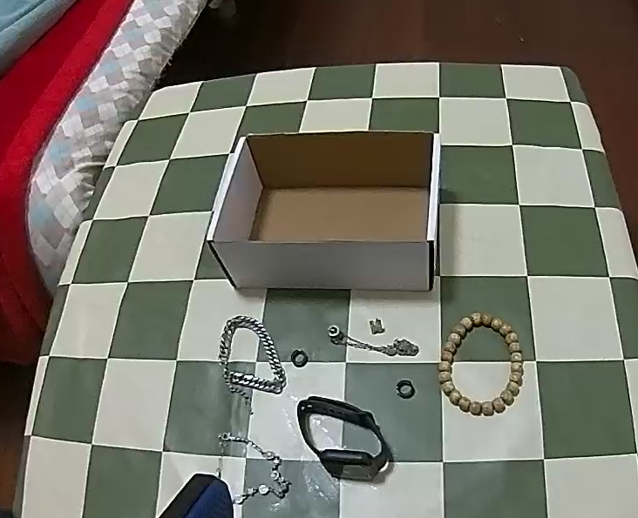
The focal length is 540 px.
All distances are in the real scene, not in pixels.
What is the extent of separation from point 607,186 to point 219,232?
359 mm

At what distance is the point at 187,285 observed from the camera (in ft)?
1.584

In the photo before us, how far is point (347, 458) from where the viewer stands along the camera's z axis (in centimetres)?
33.7

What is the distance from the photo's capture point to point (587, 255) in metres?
0.425

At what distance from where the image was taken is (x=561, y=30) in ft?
4.336

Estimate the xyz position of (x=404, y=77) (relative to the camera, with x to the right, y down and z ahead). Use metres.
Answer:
(0.090, -0.212, 0.595)

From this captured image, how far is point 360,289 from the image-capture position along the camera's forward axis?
0.446 m

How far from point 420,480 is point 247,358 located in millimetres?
169

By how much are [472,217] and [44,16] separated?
773mm

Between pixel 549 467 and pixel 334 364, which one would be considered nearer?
pixel 549 467

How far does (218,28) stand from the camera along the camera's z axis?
5.095 ft

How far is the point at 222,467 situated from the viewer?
0.383 m

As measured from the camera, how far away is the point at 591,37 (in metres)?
1.298

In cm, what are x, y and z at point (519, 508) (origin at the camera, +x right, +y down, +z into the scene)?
(13.4, 17.3, 32.4)

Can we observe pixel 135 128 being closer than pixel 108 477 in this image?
No

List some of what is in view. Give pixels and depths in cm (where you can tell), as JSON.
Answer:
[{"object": "bead bracelet", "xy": [480, 366]}, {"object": "cardboard box", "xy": [332, 255], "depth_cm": 40.7}]

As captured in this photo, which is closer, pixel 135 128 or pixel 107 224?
pixel 107 224

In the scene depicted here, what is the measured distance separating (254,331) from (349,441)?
0.123 meters
